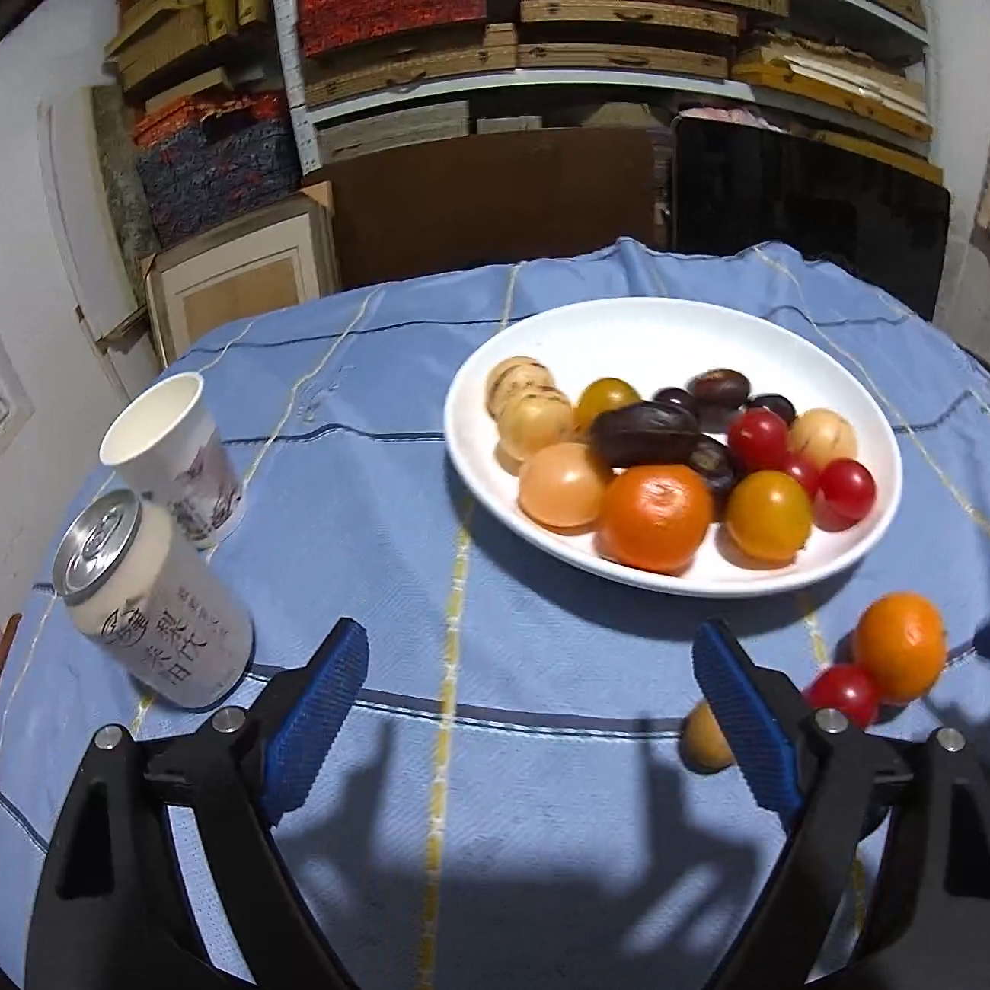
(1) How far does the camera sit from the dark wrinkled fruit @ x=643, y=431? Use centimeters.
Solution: 17.5
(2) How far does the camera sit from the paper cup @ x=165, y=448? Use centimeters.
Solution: 17.6
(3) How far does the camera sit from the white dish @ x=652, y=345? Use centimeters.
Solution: 31.7
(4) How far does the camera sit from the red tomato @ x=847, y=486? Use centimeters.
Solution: 18.1
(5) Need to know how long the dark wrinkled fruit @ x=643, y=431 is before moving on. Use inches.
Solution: 1.7
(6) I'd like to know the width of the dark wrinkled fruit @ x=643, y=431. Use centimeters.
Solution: 2.4
